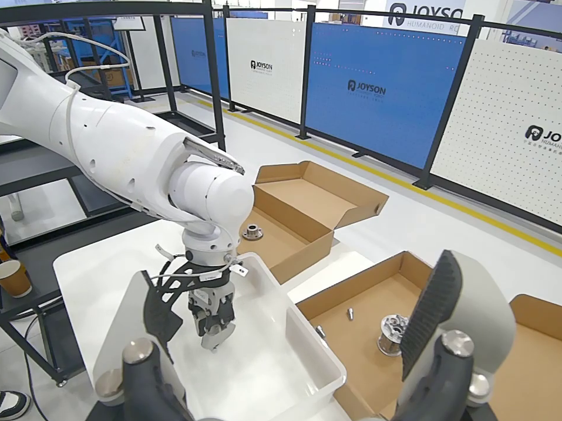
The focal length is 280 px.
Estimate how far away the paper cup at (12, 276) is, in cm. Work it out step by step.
True size ~ 10.7 cm
Opposite edges: (0, 264), (29, 292)
Size in the image = sqrt((29 - 0)**2 + (292 - 264)**2) = 40 px
Distance = focal length * true size / size in the image = 280 * 10.7 / 40 = 74.9 cm
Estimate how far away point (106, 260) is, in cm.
60.9
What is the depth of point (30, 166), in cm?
64.3
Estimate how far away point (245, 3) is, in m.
3.818
